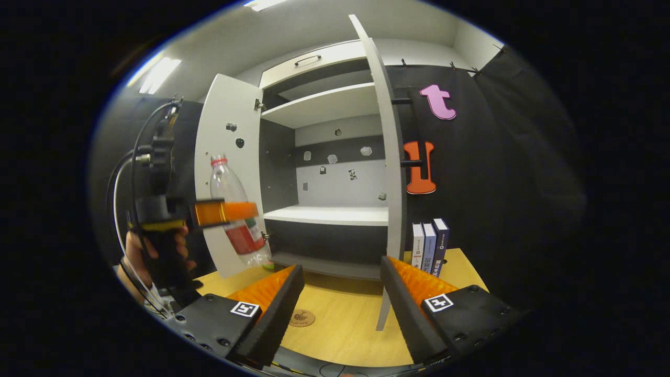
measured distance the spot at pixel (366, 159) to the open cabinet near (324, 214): 34.0 cm
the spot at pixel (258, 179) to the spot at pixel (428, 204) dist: 80.7 cm
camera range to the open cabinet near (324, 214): 58.3 cm
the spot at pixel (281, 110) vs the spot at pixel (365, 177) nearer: the spot at pixel (281, 110)
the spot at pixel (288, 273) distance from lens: 12.5 cm
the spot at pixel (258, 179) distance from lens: 59.2 cm
